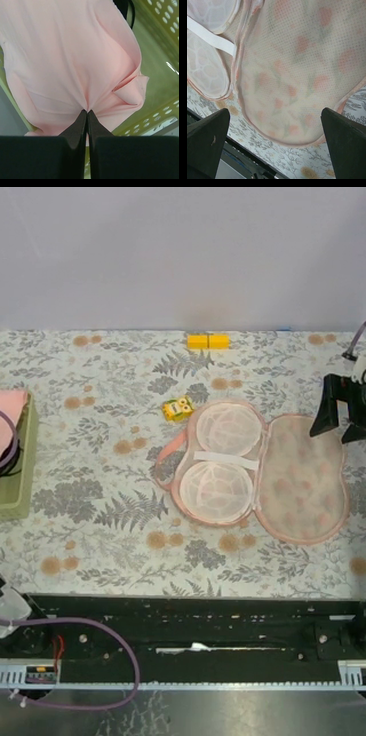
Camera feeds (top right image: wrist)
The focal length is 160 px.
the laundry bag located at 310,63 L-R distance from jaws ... 4.9 centimetres to the right.
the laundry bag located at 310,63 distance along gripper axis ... 9.4 centimetres.
